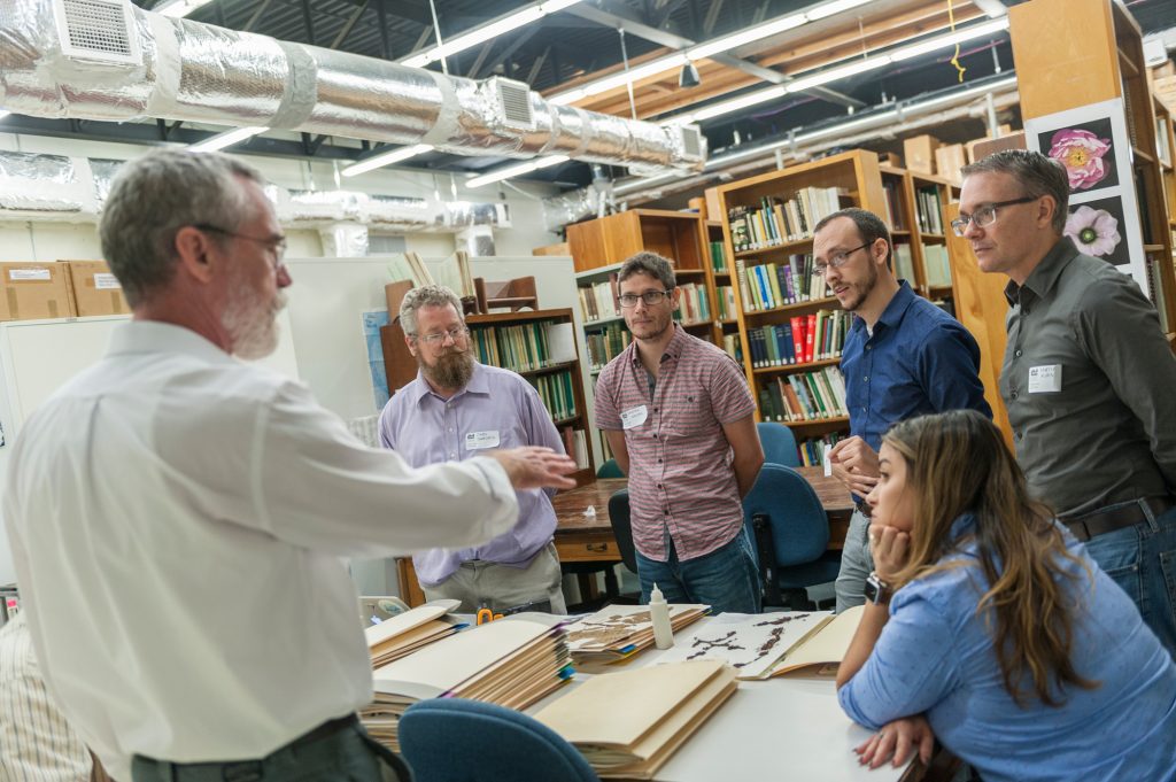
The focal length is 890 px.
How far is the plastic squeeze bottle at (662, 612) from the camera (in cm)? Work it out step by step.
Opposite edges: (654, 583), (664, 649)
Real span ~ 15.9 cm
Span in pixels = sqrt((664 - 654)**2 + (649 - 583)**2) = 67 px
Distance = focal length * real span / span in pixels = 890 * 15.9 / 67 = 211.2 cm
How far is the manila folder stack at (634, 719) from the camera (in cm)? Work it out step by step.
Opposite edges: (532, 715), (713, 714)
Real span ~ 32.8 cm
Span in pixels = sqrt((713 - 532)**2 + (715 - 714)**2) = 181 px
Distance = focal length * real span / span in pixels = 890 * 32.8 / 181 = 161.3 cm
